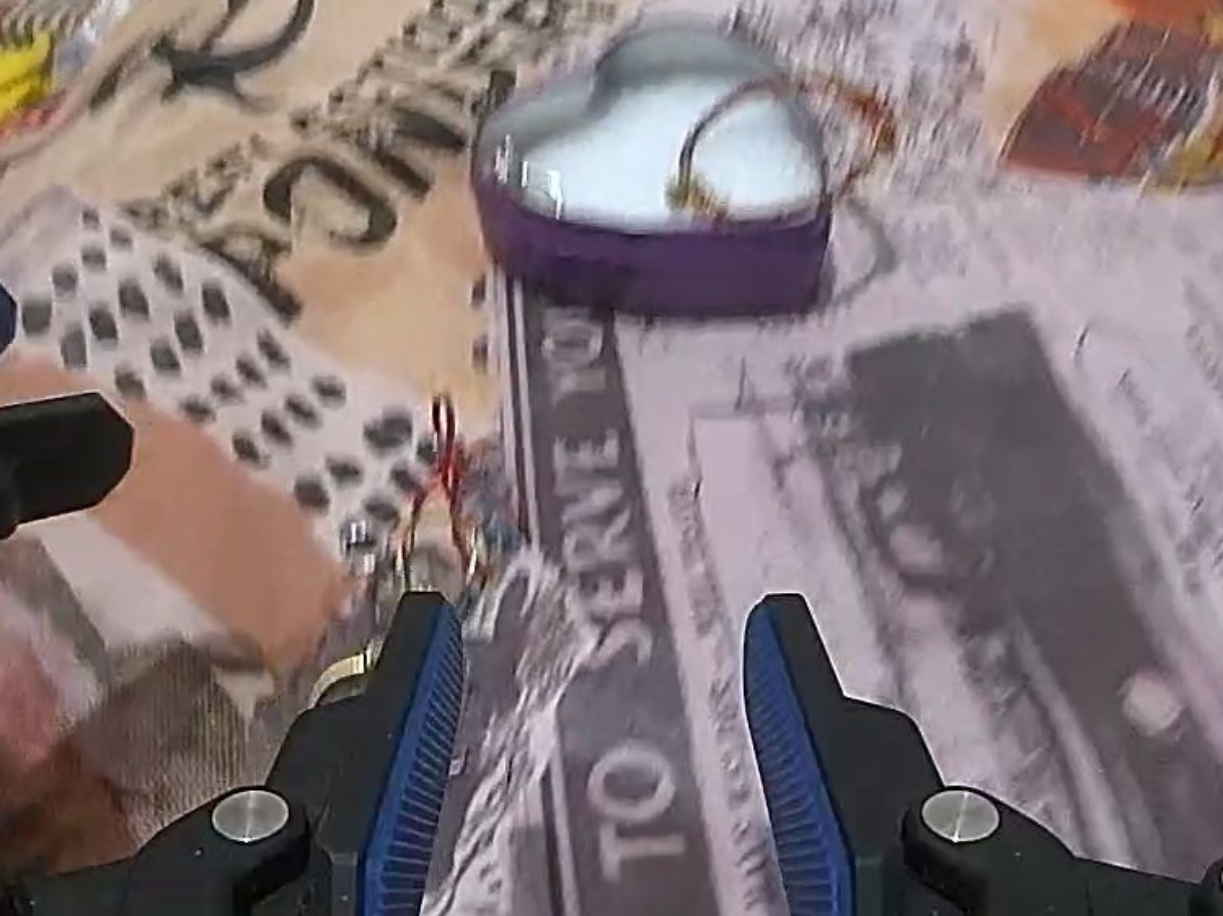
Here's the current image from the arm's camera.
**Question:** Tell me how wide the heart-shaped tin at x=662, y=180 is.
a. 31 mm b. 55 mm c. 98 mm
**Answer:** c

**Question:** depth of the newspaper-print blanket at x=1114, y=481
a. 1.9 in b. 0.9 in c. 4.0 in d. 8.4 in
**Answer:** d

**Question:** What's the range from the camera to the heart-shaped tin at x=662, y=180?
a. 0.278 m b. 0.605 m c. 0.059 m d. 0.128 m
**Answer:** a

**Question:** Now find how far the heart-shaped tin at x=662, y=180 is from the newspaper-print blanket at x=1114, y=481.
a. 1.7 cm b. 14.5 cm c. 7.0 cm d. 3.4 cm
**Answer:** b

